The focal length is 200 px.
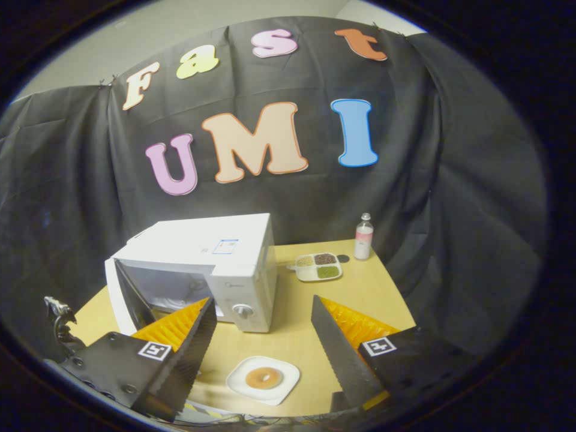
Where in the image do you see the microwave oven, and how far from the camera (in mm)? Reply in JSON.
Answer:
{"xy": [213, 264], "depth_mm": 339}

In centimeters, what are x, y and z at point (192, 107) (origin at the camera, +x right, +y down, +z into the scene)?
(-36.4, -51.0, 59.1)

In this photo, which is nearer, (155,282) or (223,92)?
(155,282)

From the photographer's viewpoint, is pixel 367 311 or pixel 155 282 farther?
pixel 155 282

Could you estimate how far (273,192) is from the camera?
736mm

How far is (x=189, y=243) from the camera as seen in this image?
0.425 meters

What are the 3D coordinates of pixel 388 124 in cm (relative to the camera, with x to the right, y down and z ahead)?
(40.0, -39.3, 58.1)

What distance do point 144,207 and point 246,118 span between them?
73.2 cm

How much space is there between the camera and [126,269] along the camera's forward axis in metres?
0.375

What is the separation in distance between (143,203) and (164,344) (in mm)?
1024

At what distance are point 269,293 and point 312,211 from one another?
426 millimetres

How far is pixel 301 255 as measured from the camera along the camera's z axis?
2.452 feet

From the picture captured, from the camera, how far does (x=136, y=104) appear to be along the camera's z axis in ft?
1.845

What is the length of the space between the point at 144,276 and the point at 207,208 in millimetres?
430

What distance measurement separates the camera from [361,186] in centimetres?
70.6

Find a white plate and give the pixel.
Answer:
(284, 387)

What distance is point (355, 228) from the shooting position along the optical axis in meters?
0.786

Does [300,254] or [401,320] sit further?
[300,254]

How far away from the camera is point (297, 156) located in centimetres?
66.9
